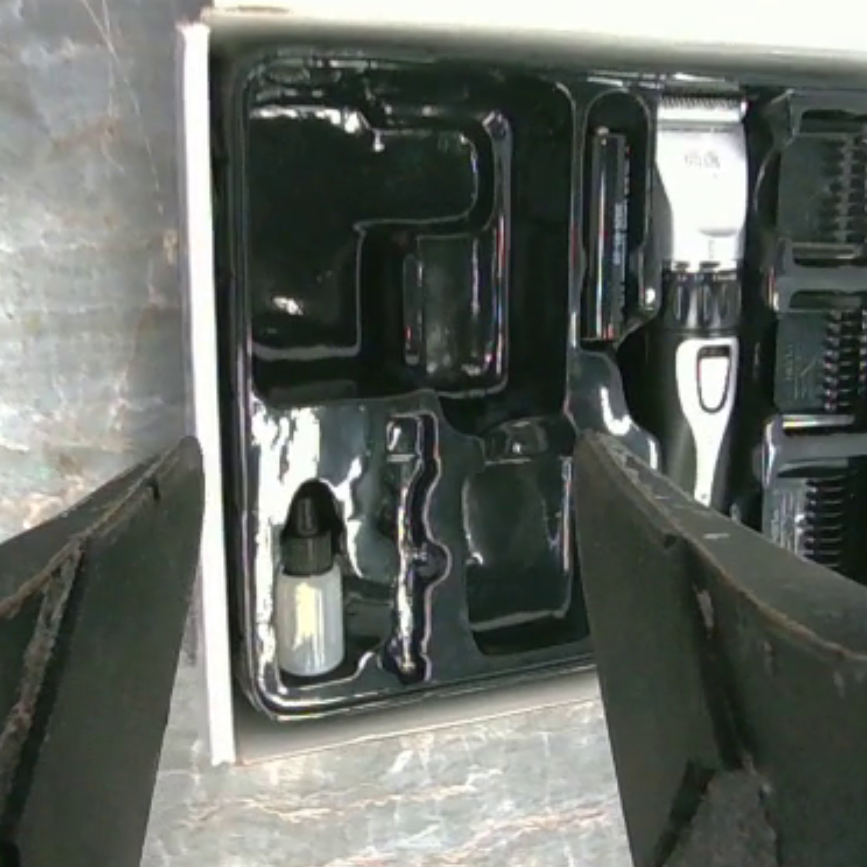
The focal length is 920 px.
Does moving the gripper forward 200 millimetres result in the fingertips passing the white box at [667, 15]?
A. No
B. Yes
B. Yes
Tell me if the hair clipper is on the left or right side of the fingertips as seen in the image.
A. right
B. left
A. right
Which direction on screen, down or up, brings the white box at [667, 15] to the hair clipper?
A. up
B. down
B. down
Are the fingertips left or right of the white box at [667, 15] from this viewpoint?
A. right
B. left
B. left
